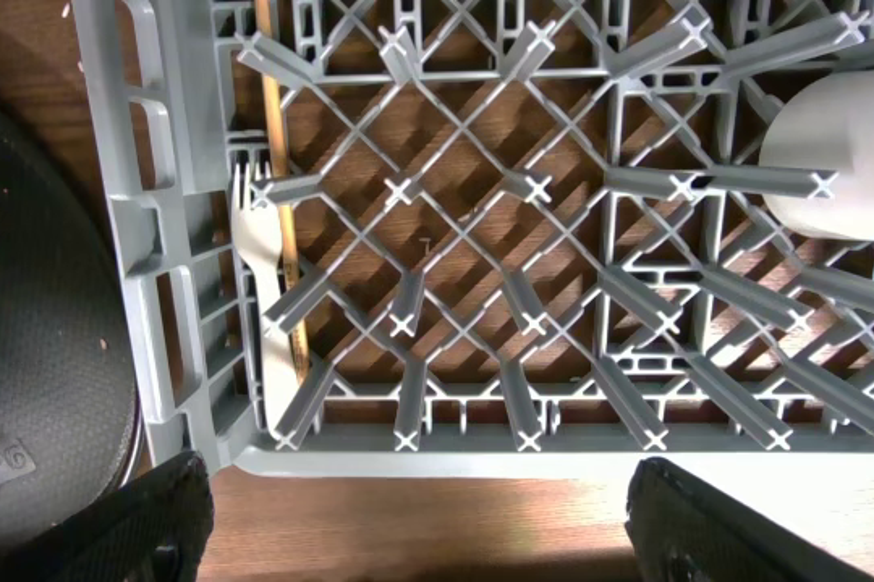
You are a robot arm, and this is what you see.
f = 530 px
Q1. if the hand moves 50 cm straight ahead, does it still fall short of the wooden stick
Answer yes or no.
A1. no

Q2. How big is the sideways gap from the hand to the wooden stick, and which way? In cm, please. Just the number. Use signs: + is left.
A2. 7.5

